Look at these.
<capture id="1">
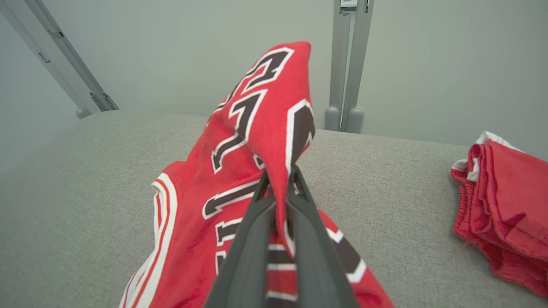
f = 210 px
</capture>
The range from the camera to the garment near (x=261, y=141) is 9.0 cm.
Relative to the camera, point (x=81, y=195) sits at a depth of 29.0 cm.
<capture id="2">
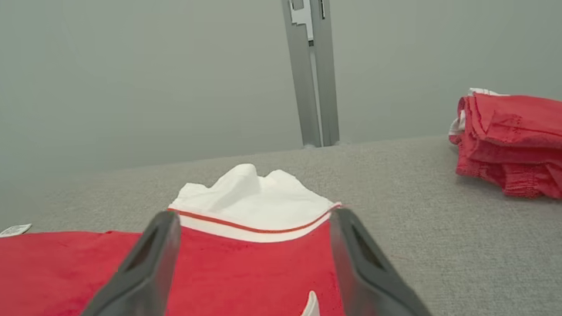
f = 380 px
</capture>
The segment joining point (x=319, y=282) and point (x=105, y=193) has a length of 31.0 cm.
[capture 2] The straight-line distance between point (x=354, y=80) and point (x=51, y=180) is 53.0 cm.
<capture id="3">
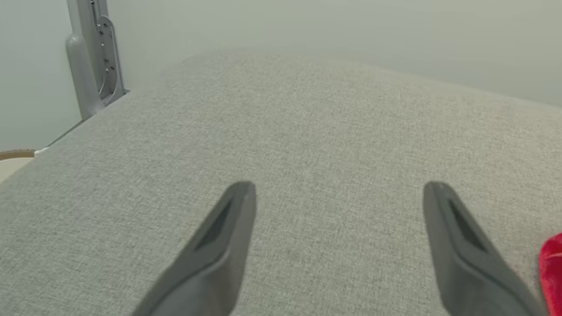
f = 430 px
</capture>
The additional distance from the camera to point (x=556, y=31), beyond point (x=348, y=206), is 38.7 cm.
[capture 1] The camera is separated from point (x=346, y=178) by 26.2 cm.
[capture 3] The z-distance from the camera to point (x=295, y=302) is 21.9 cm.
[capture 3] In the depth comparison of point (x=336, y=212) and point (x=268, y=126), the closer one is point (x=336, y=212).
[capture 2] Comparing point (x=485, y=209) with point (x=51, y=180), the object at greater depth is point (x=51, y=180).
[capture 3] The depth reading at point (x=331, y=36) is 77.9 cm.
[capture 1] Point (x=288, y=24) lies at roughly 48.6 cm from the camera.
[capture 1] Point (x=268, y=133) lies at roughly 9.0 cm from the camera.
